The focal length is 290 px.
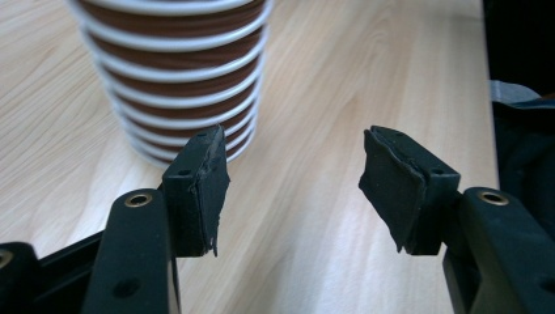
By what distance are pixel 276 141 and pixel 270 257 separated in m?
0.082

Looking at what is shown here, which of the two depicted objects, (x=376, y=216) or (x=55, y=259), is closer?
(x=55, y=259)

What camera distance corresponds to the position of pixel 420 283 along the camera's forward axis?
6.42 inches

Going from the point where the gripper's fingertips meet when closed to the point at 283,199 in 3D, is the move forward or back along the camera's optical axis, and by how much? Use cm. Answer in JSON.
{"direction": "forward", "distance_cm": 6.7}

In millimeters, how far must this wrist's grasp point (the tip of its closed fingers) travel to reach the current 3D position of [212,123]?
63

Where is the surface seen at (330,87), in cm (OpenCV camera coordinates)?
(4.7, -6.2, 25.0)

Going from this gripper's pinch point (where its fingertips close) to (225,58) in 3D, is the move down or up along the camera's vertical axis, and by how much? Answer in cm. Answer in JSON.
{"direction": "up", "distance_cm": 5.0}

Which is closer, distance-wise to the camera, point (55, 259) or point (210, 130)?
point (55, 259)

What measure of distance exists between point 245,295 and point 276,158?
8.9 cm

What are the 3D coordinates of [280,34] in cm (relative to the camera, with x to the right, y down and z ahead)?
(0.3, -12.5, 28.9)

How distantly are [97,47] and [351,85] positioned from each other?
200 mm

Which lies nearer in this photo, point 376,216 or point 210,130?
point 210,130

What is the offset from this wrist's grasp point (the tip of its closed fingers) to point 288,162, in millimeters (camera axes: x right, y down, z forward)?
(-2, -4, 84)

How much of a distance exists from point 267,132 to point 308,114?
39mm

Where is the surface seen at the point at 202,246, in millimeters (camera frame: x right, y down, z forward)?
(-21, 25, 79)

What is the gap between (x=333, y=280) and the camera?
6.17 inches

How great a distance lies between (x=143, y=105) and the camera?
13.4cm

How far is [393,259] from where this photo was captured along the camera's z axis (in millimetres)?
169

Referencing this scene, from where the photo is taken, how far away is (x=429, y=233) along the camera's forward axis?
0.078 m

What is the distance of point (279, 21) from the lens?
303 millimetres

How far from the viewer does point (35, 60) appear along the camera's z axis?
21.6cm

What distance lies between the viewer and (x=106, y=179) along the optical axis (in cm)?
17.1

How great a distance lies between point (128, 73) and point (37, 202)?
0.331ft

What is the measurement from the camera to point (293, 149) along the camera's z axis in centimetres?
20.5

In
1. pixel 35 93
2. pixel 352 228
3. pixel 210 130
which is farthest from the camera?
pixel 35 93

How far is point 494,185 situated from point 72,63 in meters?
0.339

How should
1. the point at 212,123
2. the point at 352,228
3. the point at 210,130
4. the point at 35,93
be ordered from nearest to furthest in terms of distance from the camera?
1. the point at 210,130
2. the point at 212,123
3. the point at 352,228
4. the point at 35,93
